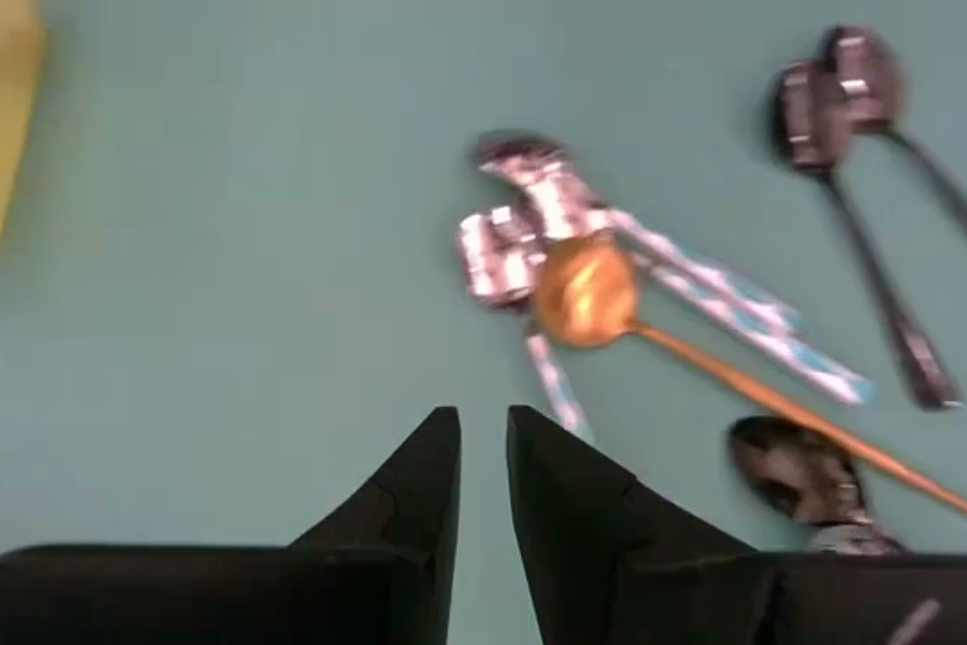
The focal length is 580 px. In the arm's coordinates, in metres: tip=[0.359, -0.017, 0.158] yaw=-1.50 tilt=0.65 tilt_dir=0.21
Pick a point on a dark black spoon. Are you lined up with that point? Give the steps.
Dark black spoon: at (797, 468)
Spot straight below the gripper: (489, 473)
Gap right in the image ≈ 0.129 m
Gap up in the image ≈ 0.000 m
Image right, in the arm's axes = (cos(yaw), sin(yaw)) = (cos(-1.50), sin(-1.50)) = (0.071, -0.997)
Image up, in the arm's axes = (-sin(yaw), cos(yaw)) = (0.997, 0.071)
Move = gap right × image right + gap up × image up = 0.129 × (0.071, -0.997) + 0.000 × (0.997, 0.071) = (0.009, -0.129) m
New position = tip + move = (0.359, -0.017) + (0.009, -0.129) = (0.368, -0.146) m
Length of the move = √(0.009² + (-0.129)²) = 0.129 m
Lined up (within 0.02 m)? 0.129 ≥ 0.02, so no
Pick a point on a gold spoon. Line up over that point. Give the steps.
Gold spoon: at (586, 298)
Spot straight below the gripper: (489, 473)
Gap right in the image ≈ 0.045 m
Gap up in the image ≈ 0.073 m
Image right, in the arm's axes = (cos(yaw), sin(yaw)) = (cos(-1.50), sin(-1.50)) = (0.071, -0.997)
Image up, in the arm's axes = (-sin(yaw), cos(yaw)) = (0.997, 0.071)
Move = gap right × image right + gap up × image up = 0.045 × (0.071, -0.997) + 0.073 × (0.997, 0.071) = (0.076, -0.040) m
New position = tip + move = (0.359, -0.017) + (0.076, -0.040) = (0.435, -0.057) m
Length of the move = √(0.076² + (-0.040)²) = 0.086 m
Lined up before moving (within 0.02 m)? 0.086 ≥ 0.02, so no
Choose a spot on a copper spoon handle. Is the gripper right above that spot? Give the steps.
Copper spoon handle: at (701, 359)
Spot straight below the gripper: (489, 473)
Gap right in the image ≈ 0.097 m
Gap up in the image ≈ 0.048 m
Image right, in the arm's axes = (cos(yaw), sin(yaw)) = (cos(-1.50), sin(-1.50)) = (0.071, -0.997)
Image up, in the arm's axes = (-sin(yaw), cos(yaw)) = (0.997, 0.071)
Move = gap right × image right + gap up × image up = 0.097 × (0.071, -0.997) + 0.048 × (0.997, 0.071) = (0.055, -0.093) m
New position = tip + move = (0.359, -0.017) + (0.055, -0.093) = (0.414, -0.110) m
Length of the move = √(0.055² + (-0.093)²) = 0.108 m
Lined up (within 0.02 m)? 0.108 ≥ 0.02, so no
